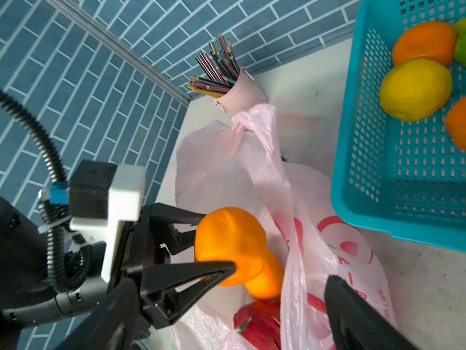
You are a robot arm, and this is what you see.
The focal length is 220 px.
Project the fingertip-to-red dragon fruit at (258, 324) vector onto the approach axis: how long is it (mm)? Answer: For the fingertips to be even with the red dragon fruit at (258, 324), the arm must advance 107 mm.
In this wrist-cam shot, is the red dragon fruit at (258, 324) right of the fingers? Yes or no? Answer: Yes.
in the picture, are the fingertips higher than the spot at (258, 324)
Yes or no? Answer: Yes.
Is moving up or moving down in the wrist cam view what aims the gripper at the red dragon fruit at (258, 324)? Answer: Pointing the TCP at the red dragon fruit at (258, 324) means moving it in the image down.
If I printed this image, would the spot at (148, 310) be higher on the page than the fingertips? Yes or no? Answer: No.
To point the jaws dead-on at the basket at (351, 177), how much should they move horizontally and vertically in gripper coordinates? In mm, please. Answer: To line the gripper up with the basket at (351, 177) in its own frame, it should move 159 mm right and 55 mm down.
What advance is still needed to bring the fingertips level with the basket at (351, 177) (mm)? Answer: The remaining forward travel before the fingers are even with the basket at (351, 177) is 180 mm.
